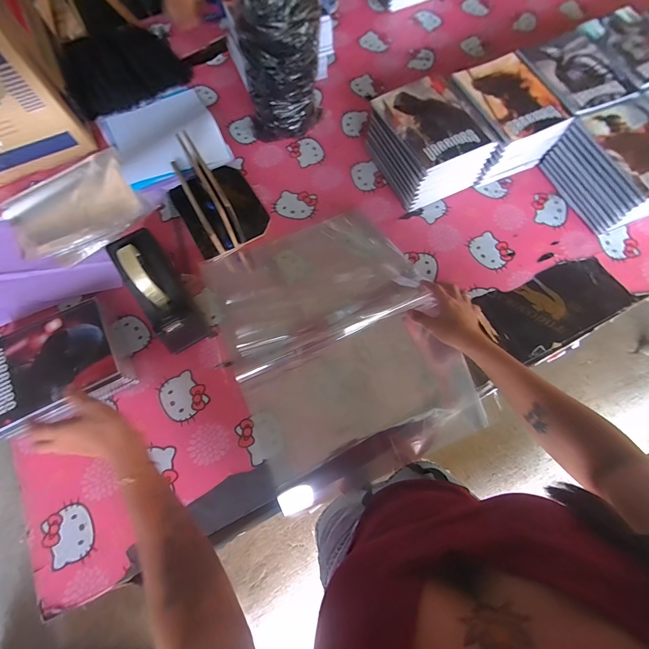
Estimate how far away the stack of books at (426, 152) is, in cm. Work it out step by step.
Edge pixels: (397, 88), (462, 191)
True size: about 25.0 cm
Apparent size = sqrt((462 - 397)^2 + (191 - 88)^2) = 122 px
Focal length: about 330 px
Distance = focal length * true size / apparent size = 330 * 25.0 / 122 = 67.6 cm
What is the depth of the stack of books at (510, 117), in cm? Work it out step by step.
Edge pixels: (491, 60), (530, 168)
True size: about 24.0 cm
Apparent size = sqrt((530 - 491)^2 + (168 - 60)^2) = 115 px
Distance = focal length * true size / apparent size = 330 * 24.0 / 115 = 68.9 cm
